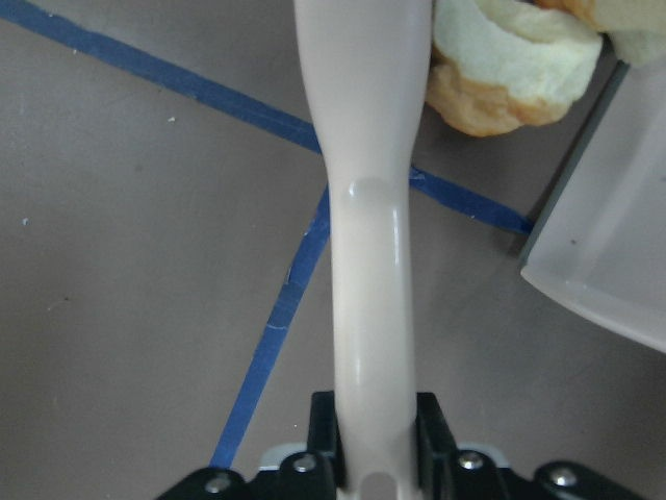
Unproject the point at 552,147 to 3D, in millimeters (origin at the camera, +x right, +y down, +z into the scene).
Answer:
(85, -42, 196)

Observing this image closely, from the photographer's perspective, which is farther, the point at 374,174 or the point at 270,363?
the point at 270,363

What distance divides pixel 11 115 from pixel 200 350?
12.5 centimetres

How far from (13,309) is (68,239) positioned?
4.5 centimetres

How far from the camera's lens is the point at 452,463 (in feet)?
0.35

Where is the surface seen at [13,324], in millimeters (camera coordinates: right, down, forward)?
(-150, 33, 222)

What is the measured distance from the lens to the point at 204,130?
0.20 metres

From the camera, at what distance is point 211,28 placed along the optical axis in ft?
0.61

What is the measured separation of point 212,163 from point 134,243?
50 mm

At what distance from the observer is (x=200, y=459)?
24.0 centimetres

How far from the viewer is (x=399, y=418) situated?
133mm

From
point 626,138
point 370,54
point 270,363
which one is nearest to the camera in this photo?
point 370,54

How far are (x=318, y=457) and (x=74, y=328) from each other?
16.1 cm

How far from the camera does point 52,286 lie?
0.22 metres

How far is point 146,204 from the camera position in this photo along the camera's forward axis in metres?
0.20

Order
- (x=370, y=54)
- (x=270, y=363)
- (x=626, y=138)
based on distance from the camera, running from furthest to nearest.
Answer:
(x=270, y=363)
(x=626, y=138)
(x=370, y=54)

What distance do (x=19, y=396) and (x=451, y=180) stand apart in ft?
0.74

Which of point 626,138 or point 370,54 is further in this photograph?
point 626,138

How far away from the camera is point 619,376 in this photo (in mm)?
224

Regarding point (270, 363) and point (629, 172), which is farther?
point (270, 363)

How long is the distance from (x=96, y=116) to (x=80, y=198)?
35 millimetres

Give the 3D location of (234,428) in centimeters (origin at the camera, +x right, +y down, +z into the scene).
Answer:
(-5.1, 8.5, 23.5)

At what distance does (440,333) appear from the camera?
21.9 centimetres
